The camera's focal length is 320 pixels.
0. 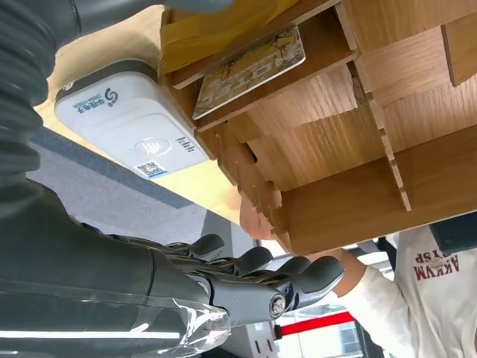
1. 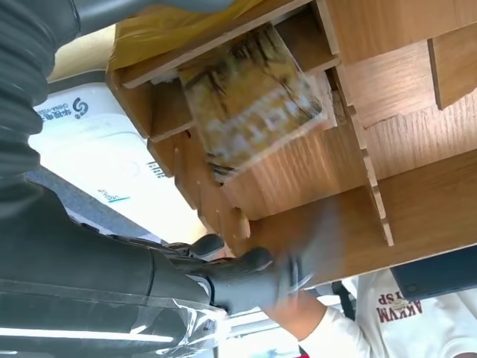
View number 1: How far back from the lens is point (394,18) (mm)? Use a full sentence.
The camera is separated from point (394,18) by 153 mm.
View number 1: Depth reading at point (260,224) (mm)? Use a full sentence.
The distance from the camera to point (260,224) is 266 mm.
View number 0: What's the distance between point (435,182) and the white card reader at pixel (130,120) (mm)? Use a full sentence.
Point (435,182) and the white card reader at pixel (130,120) sit about 235 mm from each other.
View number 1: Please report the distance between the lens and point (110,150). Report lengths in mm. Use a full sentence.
The distance between the lens and point (110,150) is 252 mm.
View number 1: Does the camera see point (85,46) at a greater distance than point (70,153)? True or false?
False.
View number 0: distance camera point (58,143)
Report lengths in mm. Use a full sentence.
Seen from the camera, point (58,143) lies at a depth of 1459 mm.
